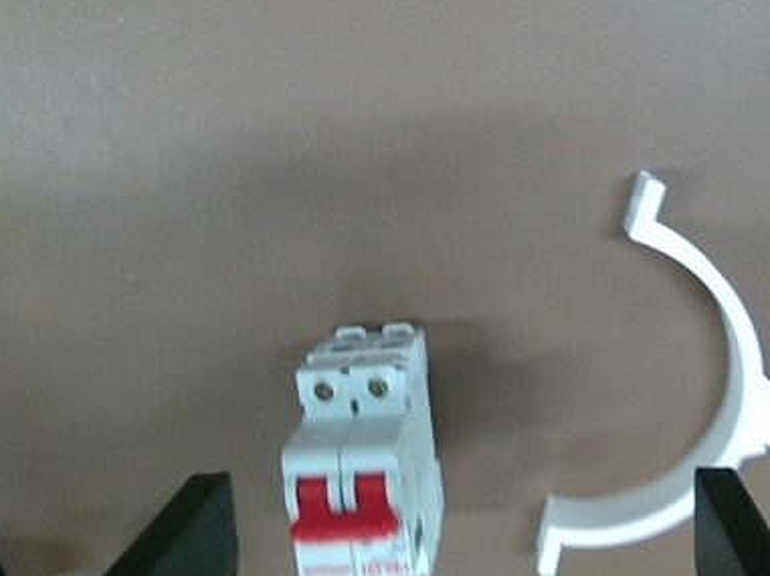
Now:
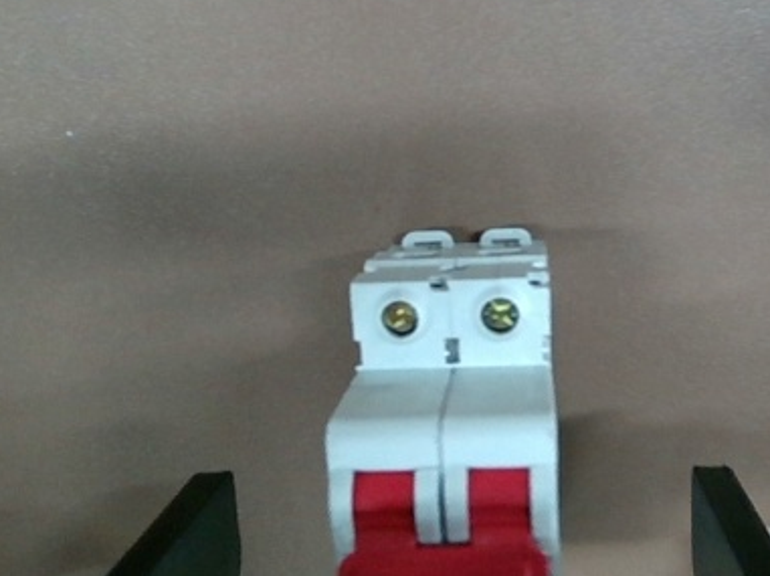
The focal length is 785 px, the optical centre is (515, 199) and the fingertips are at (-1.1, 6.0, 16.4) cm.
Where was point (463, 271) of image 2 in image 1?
[360, 361]
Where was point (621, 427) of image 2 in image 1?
[483, 438]
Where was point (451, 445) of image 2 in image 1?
[345, 461]
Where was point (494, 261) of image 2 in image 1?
[379, 352]
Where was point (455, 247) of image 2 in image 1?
[366, 337]
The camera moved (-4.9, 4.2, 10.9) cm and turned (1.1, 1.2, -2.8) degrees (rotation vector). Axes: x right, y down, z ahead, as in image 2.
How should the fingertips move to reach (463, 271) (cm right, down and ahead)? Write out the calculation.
Same point in image 1: (360, 361)
Lens distortion: small
Corrected for the turn = (360, 361) rotated by (-1.1, -1.2, 2.8) degrees = (334, 369)
Parallax in x = 334 - 463 = -129 px
Pixels from centre = 334 - 515 = -181 px
Depth = (focal length * move right - pixels from centre * move ahead) / parallax = (785 * (-4.9) - (-181) * 10.9) / (-129) = (-3846.5 - (-1972.9)) / (-129) = -1873.6 / (-129) = 14.5 cm
Right of the camera = (x - centre x) * depth / focal length = (463 - 515) * 14.5 / 785 = -1.0 cm
Down from the camera = (y - centre y) * depth / focal length = (271 - 199) * 14.5 / 785 = 1.3 cm
From the fingertips = (right, down, depth) - fingertips = (-1.0, 1.3, 14.5) - (-1.1, 6.0, 16.4) = (0.1, -4.7, -1.9) cm
Is that point where the fingertips would close? no
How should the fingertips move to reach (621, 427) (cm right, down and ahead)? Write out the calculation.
Same point in image 1: (483, 438)
Lens distortion: small
Corrected for the turn = (483, 438) rotated by (-1.1, -1.2, 2.8) degrees = (454, 453)
Parallax in x = 454 - 621 = -167 px
Pixels from centre = 454 - 515 = -61 px
Depth = (focal length * move right - pixels from centre * move ahead) / parallax = (785 * (-4.9) - (-61) * 10.9) / (-167) = (-3846.5 - (-664.9)) / (-167) = -3181.6 / (-167) = 19.1 cm
Right of the camera = (x - centre x) * depth / focal length = (621 - 515) * 19.1 / 785 = 2.6 cm
Down from the camera = (y - centre y) * depth / focal length = (427 - 199) * 19.1 / 785 = 5.5 cm
From the fingertips = (right, down, depth) - fingertips = (2.6, 5.5, 19.1) - (-1.1, 6.0, 16.4) = (3.7, -0.5, 2.7) cm
Is that point where the fingertips would close? no
